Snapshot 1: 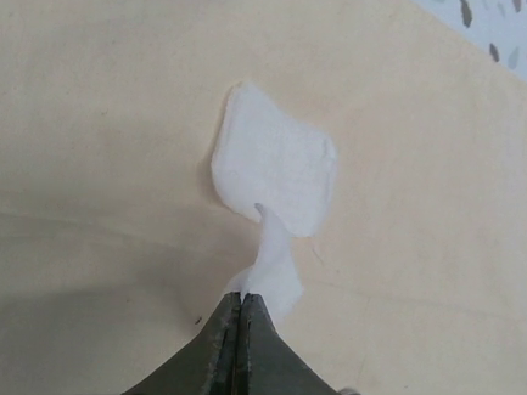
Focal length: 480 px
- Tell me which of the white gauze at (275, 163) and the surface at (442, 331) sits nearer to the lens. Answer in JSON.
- {"answer": "white gauze at (275, 163)"}
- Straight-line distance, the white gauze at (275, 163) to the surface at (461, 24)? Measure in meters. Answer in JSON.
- {"answer_m": 0.175}
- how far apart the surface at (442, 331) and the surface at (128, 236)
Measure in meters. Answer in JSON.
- {"answer_m": 0.201}
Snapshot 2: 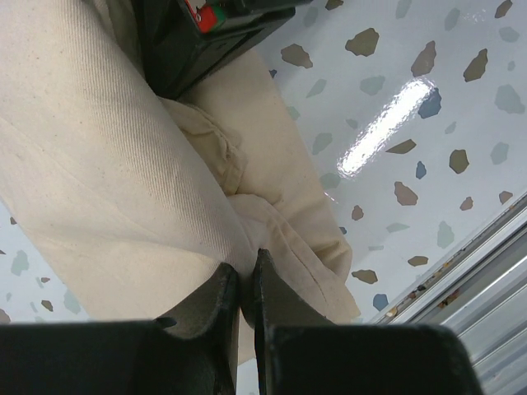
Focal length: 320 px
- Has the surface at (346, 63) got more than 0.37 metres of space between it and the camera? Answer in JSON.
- {"answer": false}
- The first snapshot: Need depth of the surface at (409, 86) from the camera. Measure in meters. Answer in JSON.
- {"answer_m": 0.255}
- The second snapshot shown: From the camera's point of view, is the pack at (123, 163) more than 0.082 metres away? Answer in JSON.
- {"answer": true}
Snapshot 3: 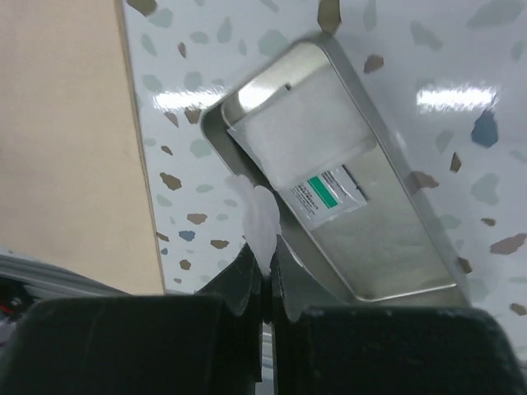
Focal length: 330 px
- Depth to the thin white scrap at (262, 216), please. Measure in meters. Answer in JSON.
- {"answer_m": 0.129}
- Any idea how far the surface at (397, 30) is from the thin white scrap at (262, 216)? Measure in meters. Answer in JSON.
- {"answer_m": 0.117}
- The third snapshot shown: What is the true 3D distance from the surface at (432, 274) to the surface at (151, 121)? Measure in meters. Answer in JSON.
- {"answer_m": 0.234}
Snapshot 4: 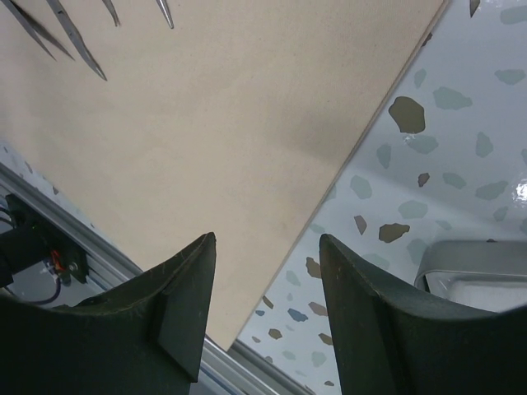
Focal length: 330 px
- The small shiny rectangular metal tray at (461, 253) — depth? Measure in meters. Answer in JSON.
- {"answer_m": 0.166}
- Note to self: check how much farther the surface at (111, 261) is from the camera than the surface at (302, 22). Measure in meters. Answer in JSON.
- {"answer_m": 0.262}
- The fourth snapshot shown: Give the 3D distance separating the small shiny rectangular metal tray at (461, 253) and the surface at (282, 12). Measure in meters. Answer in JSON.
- {"answer_m": 0.160}
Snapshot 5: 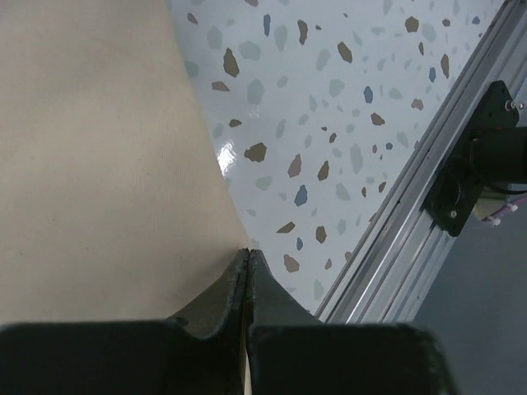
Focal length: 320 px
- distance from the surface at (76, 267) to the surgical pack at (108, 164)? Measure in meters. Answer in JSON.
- {"answer_m": 0.048}
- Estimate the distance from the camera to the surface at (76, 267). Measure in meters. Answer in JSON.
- {"answer_m": 0.141}
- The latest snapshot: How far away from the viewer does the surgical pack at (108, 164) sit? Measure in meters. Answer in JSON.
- {"answer_m": 0.142}
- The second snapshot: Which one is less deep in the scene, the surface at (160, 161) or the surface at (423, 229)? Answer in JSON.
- {"answer": "surface at (160, 161)"}
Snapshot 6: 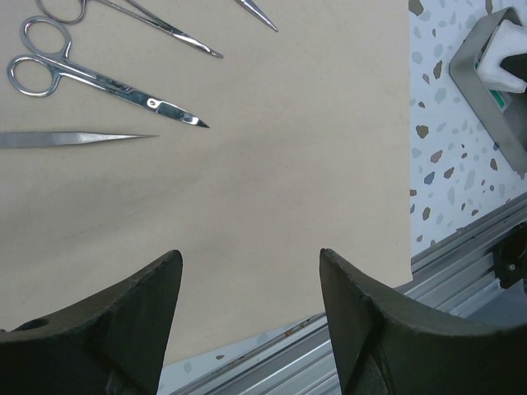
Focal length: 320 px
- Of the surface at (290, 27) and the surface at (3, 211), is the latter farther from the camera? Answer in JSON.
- {"answer": false}
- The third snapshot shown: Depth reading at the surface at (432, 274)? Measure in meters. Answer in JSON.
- {"answer_m": 0.235}
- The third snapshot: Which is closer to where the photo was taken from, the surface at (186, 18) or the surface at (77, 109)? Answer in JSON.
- {"answer": "surface at (186, 18)"}
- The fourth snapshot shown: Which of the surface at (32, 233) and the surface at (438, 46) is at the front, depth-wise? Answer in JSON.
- {"answer": "surface at (438, 46)"}
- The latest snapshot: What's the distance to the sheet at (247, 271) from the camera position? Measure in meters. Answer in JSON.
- {"answer_m": 0.299}
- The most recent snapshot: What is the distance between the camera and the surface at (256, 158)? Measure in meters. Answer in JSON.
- {"answer_m": 0.285}
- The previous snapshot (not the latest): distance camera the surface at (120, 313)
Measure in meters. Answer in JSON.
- {"answer_m": 0.150}
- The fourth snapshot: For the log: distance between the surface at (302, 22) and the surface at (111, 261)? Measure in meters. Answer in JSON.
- {"answer_m": 0.392}
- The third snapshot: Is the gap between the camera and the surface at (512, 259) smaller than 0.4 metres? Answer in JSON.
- {"answer": true}
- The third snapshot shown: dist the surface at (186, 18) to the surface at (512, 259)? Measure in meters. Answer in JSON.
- {"answer_m": 0.254}
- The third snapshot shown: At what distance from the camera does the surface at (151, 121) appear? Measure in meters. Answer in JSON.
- {"answer_m": 0.236}
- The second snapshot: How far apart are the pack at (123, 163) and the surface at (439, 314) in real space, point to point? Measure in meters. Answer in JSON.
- {"answer_m": 0.244}
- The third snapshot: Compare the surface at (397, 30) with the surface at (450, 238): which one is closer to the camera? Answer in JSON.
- {"answer": "surface at (397, 30)"}
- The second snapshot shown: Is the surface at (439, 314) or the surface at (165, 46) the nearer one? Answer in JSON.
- {"answer": "surface at (165, 46)"}
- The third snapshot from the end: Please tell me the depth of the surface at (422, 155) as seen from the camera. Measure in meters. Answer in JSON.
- {"answer_m": 0.170}
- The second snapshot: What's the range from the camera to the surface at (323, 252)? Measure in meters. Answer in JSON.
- {"answer_m": 0.220}
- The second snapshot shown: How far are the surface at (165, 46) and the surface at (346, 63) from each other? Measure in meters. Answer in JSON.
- {"answer_m": 0.109}
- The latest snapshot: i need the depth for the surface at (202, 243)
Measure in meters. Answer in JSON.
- {"answer_m": 0.278}
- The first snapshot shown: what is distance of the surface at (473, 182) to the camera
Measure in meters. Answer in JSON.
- {"answer_m": 0.292}
